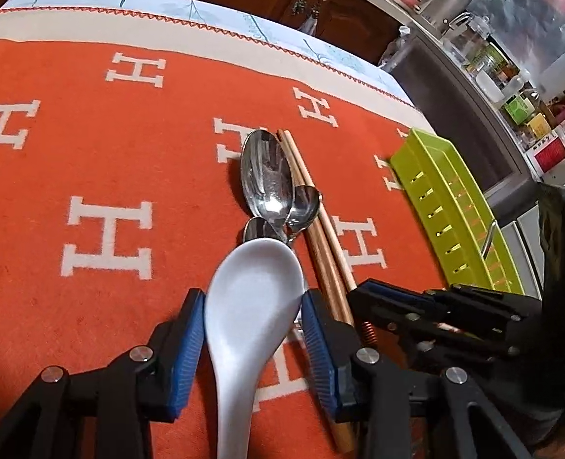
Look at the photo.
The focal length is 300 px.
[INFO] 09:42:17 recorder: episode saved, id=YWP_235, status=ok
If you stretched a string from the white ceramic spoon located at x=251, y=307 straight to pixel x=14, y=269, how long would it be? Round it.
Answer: 12 cm
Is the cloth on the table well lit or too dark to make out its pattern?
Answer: Well lit, pattern clear
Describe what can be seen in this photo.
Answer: A white spoon is in front of a robot gripper with blue fingertips, above a table covered with an orange-red cloth that has white H-like shapes. Metal spoons and some thin wooden sticks lie on the cloth, with a yellow-green plastic basket to the right. Part of a kitchen counter with assorted items is visible in the upper right.
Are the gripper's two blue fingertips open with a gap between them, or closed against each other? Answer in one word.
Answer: Open
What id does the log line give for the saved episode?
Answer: YWP_235
